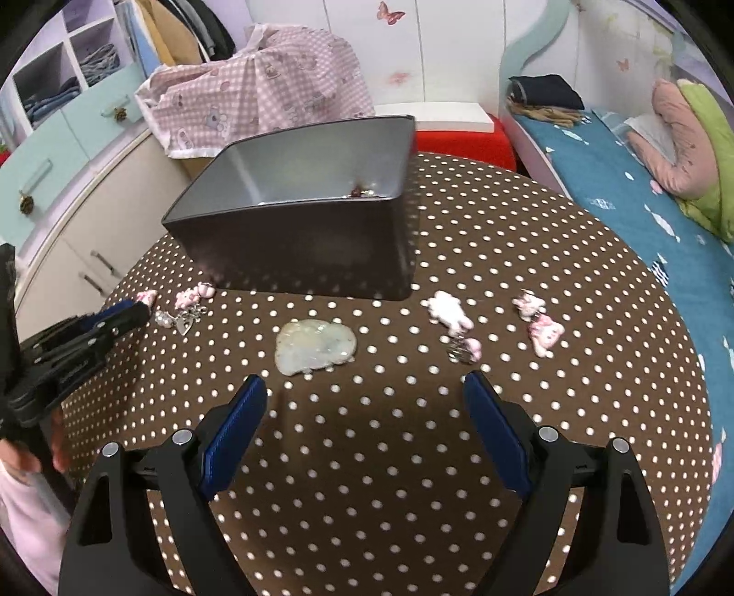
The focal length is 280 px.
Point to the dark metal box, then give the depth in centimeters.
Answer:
(298, 220), 11.9 centimeters

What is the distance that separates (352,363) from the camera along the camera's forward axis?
5.65 inches

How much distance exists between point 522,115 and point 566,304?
123.1 cm

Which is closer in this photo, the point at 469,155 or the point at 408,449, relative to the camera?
the point at 408,449

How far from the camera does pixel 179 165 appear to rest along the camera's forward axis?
76.7 centimetres

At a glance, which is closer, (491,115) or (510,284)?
(510,284)

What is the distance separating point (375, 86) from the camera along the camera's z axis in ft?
3.565

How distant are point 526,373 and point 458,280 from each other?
0.066 m

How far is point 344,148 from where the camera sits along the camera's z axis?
177mm

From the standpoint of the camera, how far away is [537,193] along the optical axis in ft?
0.618

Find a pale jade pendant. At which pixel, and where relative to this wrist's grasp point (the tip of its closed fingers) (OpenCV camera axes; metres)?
(317,346), offset (-0.024, -0.015, 0.013)

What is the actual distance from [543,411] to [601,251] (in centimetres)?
13.0

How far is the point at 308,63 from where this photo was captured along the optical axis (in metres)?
0.662

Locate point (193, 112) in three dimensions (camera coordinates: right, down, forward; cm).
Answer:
(-49.8, -57.0, 58.5)

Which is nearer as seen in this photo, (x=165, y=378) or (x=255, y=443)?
(x=255, y=443)

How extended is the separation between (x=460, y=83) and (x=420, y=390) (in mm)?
1488

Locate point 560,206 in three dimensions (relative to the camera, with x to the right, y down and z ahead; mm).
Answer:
(160, -80, 178)

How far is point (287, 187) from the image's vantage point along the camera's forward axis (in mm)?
217

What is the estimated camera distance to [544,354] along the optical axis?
12.3cm
